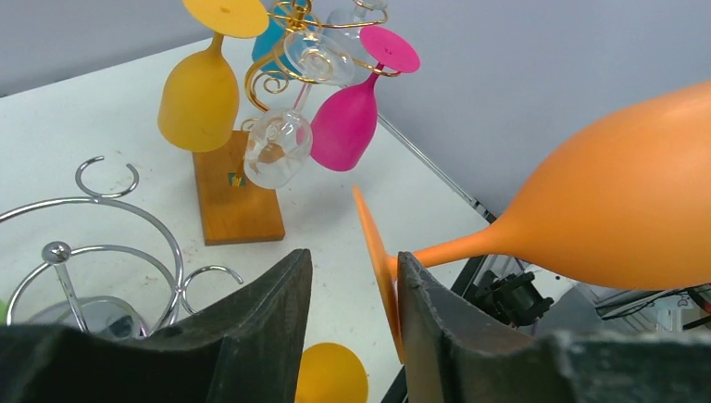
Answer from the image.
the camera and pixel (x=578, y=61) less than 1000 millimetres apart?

yes

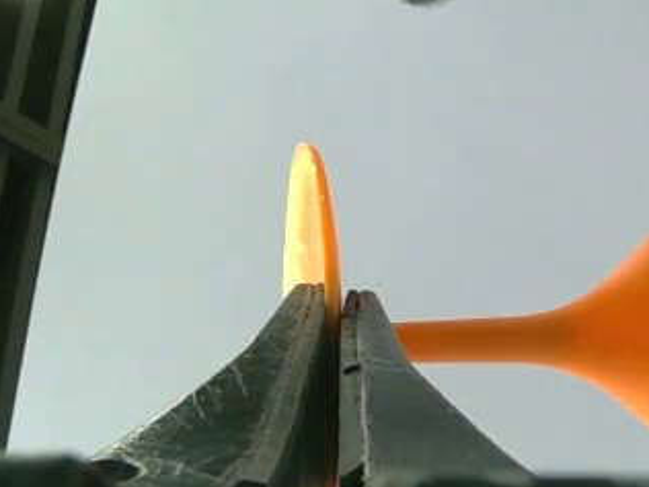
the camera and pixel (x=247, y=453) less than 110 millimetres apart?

yes

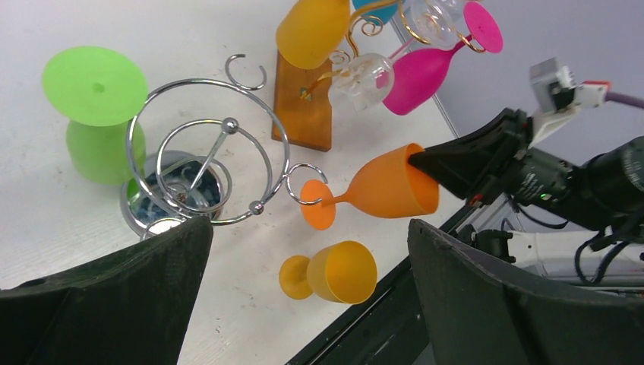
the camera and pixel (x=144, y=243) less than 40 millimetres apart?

no

